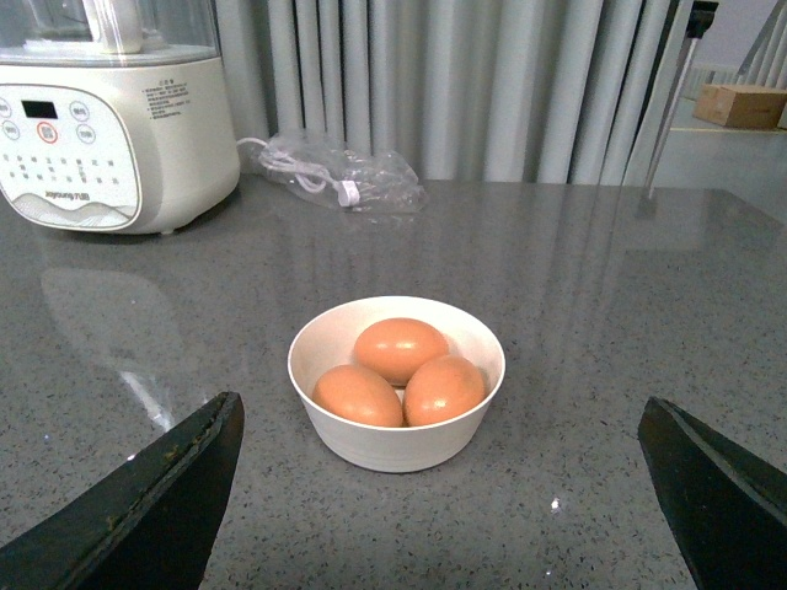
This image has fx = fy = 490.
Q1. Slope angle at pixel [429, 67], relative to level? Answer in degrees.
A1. 88

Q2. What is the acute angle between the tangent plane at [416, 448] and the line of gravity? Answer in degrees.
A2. 13

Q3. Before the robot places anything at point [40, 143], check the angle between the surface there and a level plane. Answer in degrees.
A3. 88

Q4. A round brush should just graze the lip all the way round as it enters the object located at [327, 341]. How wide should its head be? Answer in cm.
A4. 11

